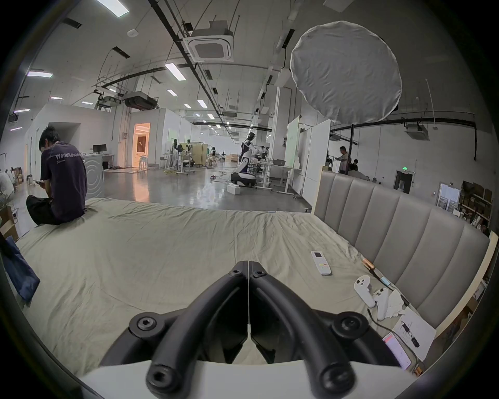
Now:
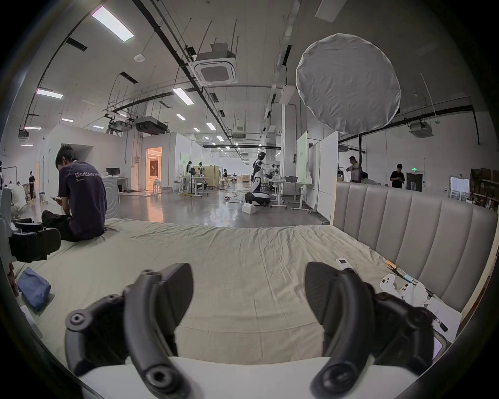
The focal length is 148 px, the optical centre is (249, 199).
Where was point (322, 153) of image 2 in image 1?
[313, 140]
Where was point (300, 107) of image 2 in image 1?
[296, 91]
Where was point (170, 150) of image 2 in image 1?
[159, 126]
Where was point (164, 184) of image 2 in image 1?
[151, 161]
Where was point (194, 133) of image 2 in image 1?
[184, 109]
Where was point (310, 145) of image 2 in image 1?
[302, 130]
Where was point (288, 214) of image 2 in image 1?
[273, 197]
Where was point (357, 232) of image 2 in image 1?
[337, 225]
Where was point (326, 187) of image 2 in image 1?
[313, 174]
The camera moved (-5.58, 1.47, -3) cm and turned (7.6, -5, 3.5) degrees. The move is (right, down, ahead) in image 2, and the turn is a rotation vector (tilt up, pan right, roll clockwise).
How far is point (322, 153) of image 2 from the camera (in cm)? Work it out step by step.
In image 1: (313, 140)
Lens distortion: too large to triangulate
Depth ~ 302.3 cm
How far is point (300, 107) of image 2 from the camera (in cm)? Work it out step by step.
In image 1: (296, 91)
Lens distortion: too large to triangulate
Depth ~ 547.3 cm
